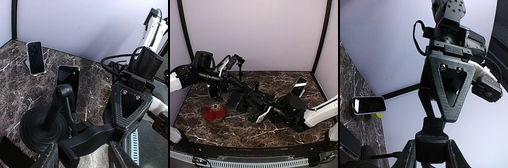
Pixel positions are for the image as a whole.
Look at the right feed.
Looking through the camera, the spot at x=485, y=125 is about 25.7 inches away.
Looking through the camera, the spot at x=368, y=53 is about 23.8 inches away.
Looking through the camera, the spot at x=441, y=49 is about 6.2 inches away.
